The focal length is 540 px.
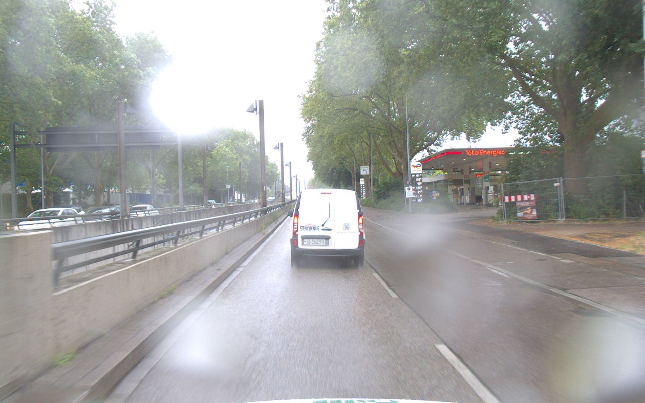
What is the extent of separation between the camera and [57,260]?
4.45 metres

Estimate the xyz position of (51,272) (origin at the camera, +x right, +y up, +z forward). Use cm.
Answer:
(-228, -59, 446)

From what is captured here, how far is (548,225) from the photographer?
2296cm

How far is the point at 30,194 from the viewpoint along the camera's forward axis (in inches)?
2934

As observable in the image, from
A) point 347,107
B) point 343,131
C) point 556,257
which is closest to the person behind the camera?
point 556,257

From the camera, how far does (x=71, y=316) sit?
4.74m

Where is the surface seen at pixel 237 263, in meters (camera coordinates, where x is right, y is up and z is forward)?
(-2.09, -1.44, 12.47)

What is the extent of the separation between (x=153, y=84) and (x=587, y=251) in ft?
131

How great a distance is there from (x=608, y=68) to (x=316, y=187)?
12.7 meters

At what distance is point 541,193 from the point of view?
25.2m

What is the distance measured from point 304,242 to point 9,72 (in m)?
31.2

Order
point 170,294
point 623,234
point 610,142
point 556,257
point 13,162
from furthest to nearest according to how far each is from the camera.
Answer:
1. point 13,162
2. point 610,142
3. point 623,234
4. point 556,257
5. point 170,294

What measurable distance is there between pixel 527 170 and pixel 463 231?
659 centimetres

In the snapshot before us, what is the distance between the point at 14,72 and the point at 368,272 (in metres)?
32.2

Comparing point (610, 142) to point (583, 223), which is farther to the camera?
point (610, 142)

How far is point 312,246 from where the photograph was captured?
39.4 feet

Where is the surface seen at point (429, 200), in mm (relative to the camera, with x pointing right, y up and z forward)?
(9427, -208, 50091)

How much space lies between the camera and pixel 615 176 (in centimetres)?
2498

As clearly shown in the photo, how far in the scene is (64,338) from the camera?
462 centimetres

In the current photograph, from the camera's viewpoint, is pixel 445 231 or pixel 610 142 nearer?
pixel 445 231

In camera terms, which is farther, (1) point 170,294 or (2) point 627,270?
(2) point 627,270

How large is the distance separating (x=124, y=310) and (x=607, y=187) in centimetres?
2472

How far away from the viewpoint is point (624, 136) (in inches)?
989
